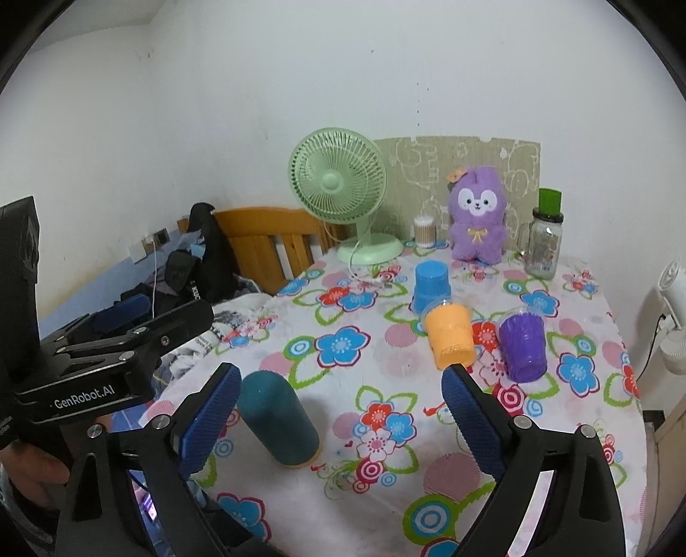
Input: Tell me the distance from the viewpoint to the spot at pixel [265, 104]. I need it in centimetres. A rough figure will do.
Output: Roughly 67 centimetres.
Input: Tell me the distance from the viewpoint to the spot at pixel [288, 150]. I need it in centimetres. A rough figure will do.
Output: Roughly 74 centimetres.
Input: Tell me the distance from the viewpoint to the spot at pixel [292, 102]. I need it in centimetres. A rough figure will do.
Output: Roughly 63 centimetres.
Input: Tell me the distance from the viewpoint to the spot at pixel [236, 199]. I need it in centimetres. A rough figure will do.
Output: Roughly 95 centimetres.
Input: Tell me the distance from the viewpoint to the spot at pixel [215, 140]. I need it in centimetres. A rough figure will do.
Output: Roughly 84 centimetres.
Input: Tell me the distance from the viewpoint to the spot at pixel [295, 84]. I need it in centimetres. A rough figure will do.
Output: Roughly 59 centimetres.
